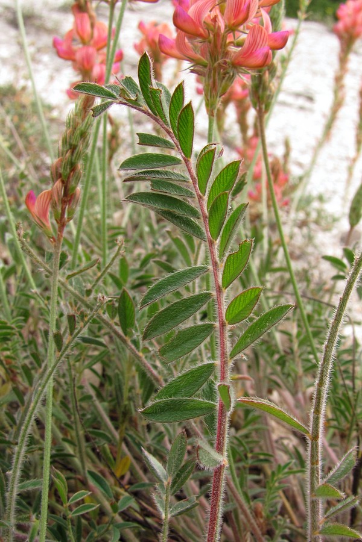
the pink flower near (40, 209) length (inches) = 0.5
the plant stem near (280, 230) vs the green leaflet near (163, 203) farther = plant stem
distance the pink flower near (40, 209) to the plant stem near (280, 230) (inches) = 3.5
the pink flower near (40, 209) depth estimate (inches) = 7.4
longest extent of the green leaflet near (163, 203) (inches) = 0.7
